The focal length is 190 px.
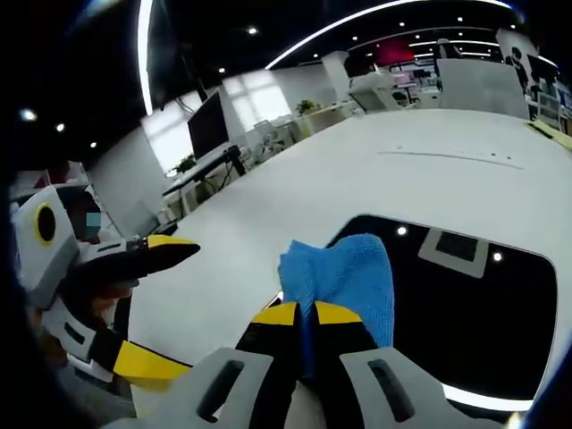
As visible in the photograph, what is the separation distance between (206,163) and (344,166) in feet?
1.545

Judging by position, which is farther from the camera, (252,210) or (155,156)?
(155,156)

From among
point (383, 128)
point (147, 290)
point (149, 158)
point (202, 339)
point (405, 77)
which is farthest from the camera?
point (149, 158)

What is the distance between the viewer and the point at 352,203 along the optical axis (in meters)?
0.233

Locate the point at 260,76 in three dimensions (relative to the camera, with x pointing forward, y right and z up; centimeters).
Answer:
(379.6, -97.1, 374.4)

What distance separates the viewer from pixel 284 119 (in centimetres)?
404.2

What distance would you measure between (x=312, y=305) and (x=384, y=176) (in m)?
0.224

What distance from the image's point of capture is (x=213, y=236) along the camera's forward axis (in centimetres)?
32.1

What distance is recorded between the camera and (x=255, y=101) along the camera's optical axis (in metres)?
3.933

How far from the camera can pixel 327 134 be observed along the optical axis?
680 mm

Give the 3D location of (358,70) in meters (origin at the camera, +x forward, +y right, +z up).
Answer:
(2.545, 1.140, 2.789)

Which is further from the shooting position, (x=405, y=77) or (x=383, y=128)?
(x=405, y=77)

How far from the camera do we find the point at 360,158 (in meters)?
0.347

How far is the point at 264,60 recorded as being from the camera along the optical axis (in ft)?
11.611

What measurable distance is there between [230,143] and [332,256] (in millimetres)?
617

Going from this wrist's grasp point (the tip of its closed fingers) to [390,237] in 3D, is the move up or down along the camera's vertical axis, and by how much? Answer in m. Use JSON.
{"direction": "up", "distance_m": 0.039}

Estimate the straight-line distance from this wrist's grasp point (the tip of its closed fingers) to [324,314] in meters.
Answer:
0.035

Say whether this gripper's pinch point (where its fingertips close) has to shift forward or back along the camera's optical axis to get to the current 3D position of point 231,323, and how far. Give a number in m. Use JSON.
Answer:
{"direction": "forward", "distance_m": 0.021}

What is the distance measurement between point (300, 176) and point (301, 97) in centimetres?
519.5

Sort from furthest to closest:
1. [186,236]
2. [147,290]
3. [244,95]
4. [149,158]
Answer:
[244,95]
[149,158]
[186,236]
[147,290]

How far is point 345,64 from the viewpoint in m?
2.679

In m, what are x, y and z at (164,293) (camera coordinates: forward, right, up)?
(0.229, -0.215, -0.119)

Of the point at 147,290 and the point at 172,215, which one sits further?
the point at 172,215

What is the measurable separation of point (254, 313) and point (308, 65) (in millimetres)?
6200

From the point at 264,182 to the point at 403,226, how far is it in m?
0.364

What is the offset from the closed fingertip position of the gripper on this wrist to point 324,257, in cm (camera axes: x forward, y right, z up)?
(0.8, 0.9, 2.7)

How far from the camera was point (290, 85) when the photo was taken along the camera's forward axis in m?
4.208
